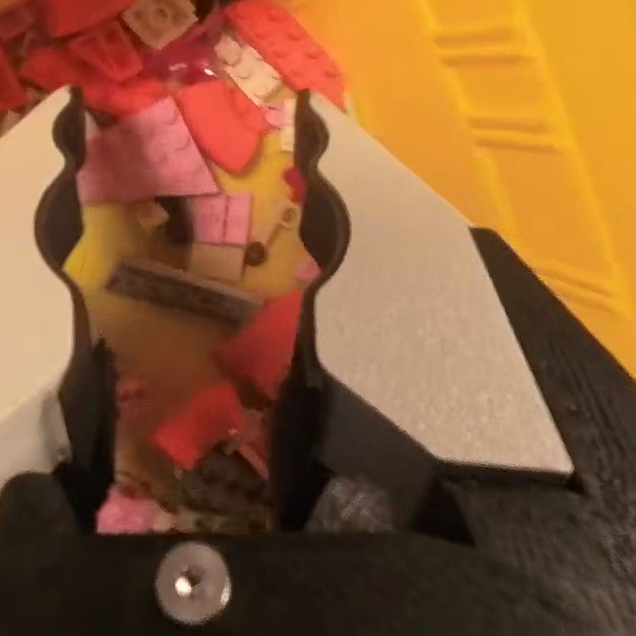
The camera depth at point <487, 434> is 7.5 centimeters.
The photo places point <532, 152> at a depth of 15.6 centimeters.
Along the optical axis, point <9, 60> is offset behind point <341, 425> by 6.6 centimeters.
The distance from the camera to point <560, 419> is 7.8 centimeters.
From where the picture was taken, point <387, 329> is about 8.3 centimeters away.
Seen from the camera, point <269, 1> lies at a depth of 16.8 centimeters.
